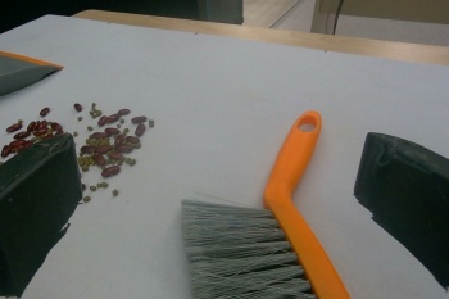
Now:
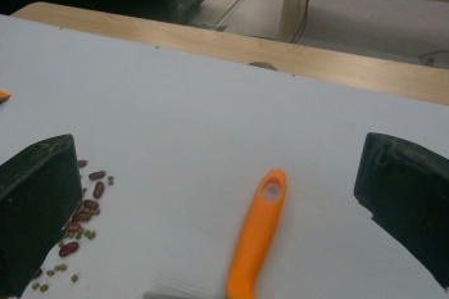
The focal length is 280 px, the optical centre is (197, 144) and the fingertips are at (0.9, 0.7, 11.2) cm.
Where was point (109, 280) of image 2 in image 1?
[148, 196]
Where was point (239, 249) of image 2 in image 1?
[276, 167]
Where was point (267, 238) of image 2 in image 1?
[304, 159]
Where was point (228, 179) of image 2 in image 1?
[264, 121]
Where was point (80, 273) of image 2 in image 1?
[120, 190]
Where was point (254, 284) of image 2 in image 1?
[293, 194]
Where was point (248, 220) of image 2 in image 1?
[285, 145]
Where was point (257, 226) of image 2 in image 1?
[294, 149]
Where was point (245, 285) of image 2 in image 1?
[284, 192]
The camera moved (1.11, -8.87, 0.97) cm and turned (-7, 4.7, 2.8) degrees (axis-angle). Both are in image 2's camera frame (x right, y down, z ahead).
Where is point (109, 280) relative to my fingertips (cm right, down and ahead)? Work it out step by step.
Same point in image 1: (148, 196)
Lens distortion: small
Corrected for the turn = (148, 196) rotated by (7, -4.7, -2.8) degrees = (127, 165)
Shift in y = 165 - 280 = -115 px
Pixels from centre = 165 - 144 = 21 px
Depth = (focal length * move down - pixels from centre * move ahead) / shift = (280 * (-8.87) - 21 * 0.97) / (-115) = (-2483.6 - 20.37) / (-115) = -2503.97 / (-115) = 21.8 cm
Right of the camera = (x - centre x) * depth / focal length = (109 - 197) * 21.8 / 280 = -6.9 cm
Down from the camera = (y - centre y) * depth / focal length = (280 - 144) * 21.8 / 280 = 10.6 cm
From the fingertips = (right, down, depth) - fingertips = (-6.9, 10.6, 21.8) - (0.9, 0.7, 11.2) = (-7.8, 9.9, 10.6) cm
Is that point where the fingertips would close? no
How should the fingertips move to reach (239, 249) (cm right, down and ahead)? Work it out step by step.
Same point in image 1: (276, 167)
Lens distortion: small
Corrected for the turn = (276, 167) rotated by (7, -4.7, -2.8) degrees = (252, 129)
Shift in y = 129 - 249 = -120 px
Pixels from centre = 129 - 144 = -15 px
Depth = (focal length * move down - pixels from centre * move ahead) / shift = (280 * (-8.87) - (-15) * 0.97) / (-120) = (-2483.6 - (-14.55)) / (-120) = -2469.05 / (-120) = 20.6 cm
Right of the camera = (x - centre x) * depth / focal length = (239 - 197) * 20.6 / 280 = 3.1 cm
Down from the camera = (y - centre y) * depth / focal length = (249 - 144) * 20.6 / 280 = 7.7 cm
From the fingertips = (right, down, depth) - fingertips = (3.1, 7.7, 20.6) - (0.9, 0.7, 11.2) = (2.2, 7.0, 9.4) cm
Is that point where the fingertips would close? no
